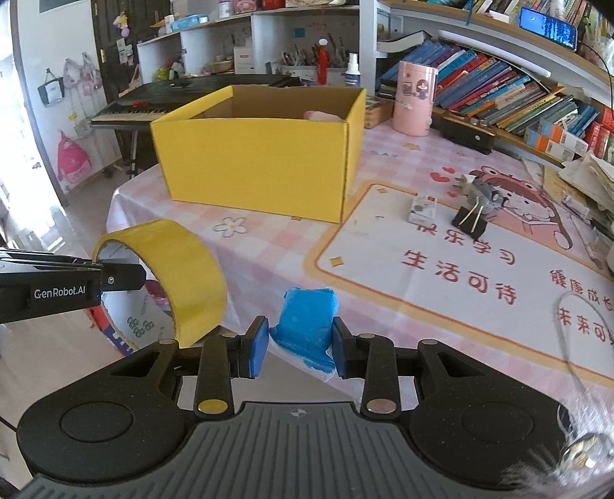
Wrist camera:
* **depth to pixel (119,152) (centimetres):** 218
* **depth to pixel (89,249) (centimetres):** 148
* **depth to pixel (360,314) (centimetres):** 24
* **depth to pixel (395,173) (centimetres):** 41
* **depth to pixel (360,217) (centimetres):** 33
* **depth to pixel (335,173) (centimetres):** 28
